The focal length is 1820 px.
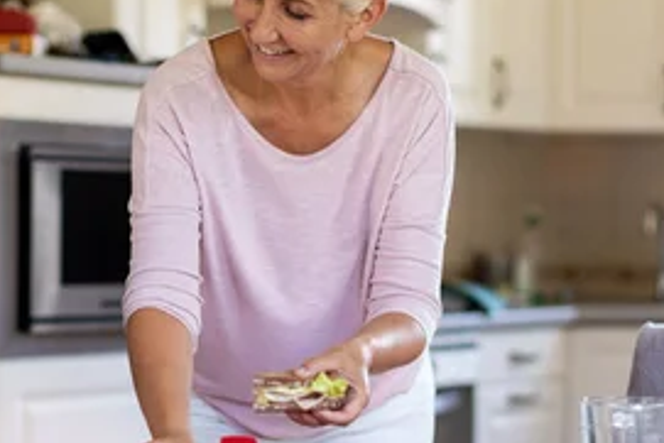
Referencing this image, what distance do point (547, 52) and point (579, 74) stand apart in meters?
0.11

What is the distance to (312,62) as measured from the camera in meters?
2.22

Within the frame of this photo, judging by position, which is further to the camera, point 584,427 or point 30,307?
point 30,307

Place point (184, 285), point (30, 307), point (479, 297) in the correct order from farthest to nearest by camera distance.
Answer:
point (479, 297) → point (30, 307) → point (184, 285)

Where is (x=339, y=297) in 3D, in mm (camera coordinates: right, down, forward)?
(9, 96, 2293)

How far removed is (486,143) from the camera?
17.7 feet

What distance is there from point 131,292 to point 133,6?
204 cm

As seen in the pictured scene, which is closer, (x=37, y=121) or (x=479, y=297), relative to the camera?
(x=37, y=121)

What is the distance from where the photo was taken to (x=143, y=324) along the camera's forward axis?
2.10 metres

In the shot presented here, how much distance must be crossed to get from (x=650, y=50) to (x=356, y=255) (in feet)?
9.46

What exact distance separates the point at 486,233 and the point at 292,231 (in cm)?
317

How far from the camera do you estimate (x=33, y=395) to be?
3512 mm

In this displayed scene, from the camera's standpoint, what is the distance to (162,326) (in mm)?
2096

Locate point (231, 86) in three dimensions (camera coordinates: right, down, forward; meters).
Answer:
(-0.13, -0.17, 2.29)

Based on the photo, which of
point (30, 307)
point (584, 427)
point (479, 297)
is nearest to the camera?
point (584, 427)

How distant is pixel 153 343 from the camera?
6.82 ft

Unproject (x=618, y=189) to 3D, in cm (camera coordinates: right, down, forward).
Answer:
(85, -9, 540)

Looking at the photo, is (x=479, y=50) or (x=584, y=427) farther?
(x=479, y=50)

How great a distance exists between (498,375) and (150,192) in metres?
2.45

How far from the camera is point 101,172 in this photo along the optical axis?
367cm

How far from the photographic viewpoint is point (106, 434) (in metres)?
3.63

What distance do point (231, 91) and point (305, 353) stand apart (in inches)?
13.4

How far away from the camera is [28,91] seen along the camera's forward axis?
3.53 m
